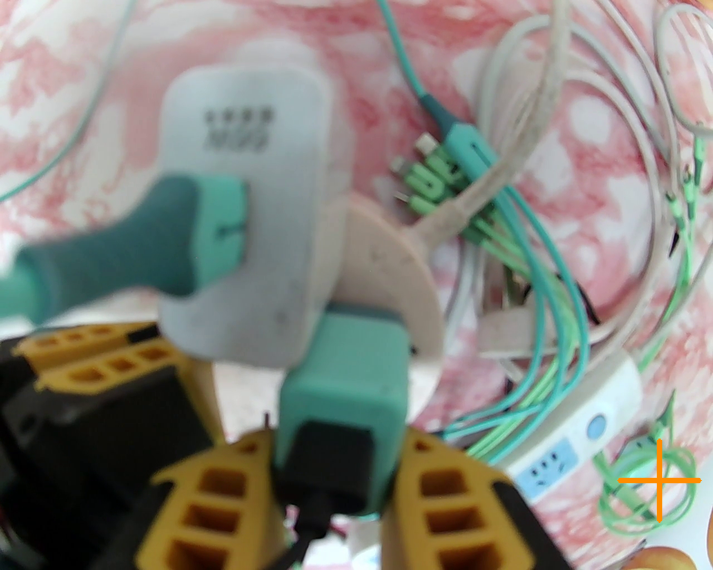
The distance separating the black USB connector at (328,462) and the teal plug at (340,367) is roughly 0.8 inches.
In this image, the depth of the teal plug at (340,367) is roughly 2.9 inches.
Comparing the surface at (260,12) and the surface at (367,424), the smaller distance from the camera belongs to the surface at (367,424).
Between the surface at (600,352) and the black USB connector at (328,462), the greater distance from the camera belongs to the surface at (600,352).
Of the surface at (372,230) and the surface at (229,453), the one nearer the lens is the surface at (229,453).
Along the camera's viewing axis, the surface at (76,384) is 2.7 inches out.
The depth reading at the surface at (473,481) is 2.4 inches.
